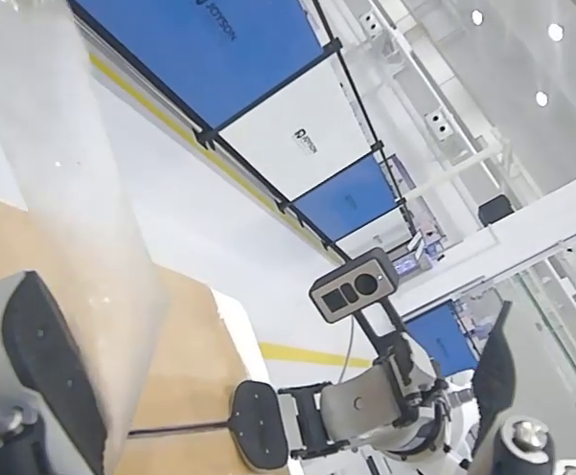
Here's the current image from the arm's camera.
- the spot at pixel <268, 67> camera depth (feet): 10.2
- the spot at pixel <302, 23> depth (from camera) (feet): 9.6
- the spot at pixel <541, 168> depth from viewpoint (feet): 19.5
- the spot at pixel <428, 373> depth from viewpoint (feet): 0.9
